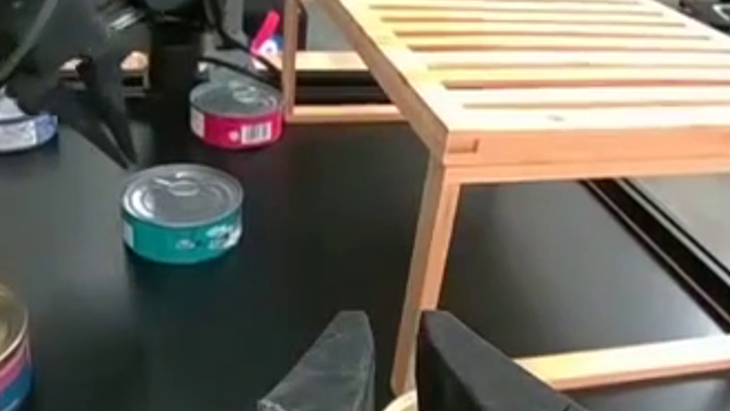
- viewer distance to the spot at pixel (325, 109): 0.720 m
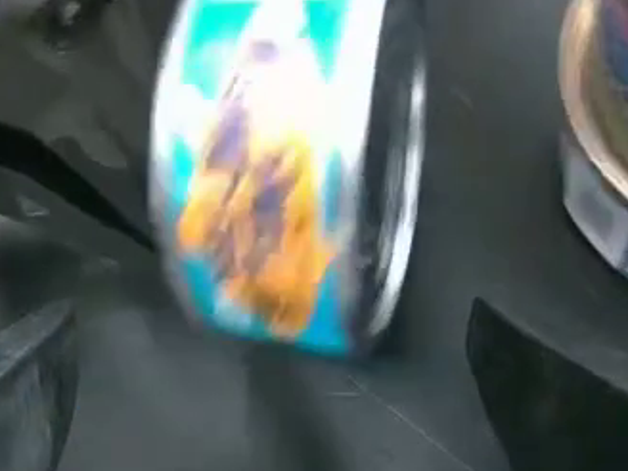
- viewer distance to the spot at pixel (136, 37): 0.144 m
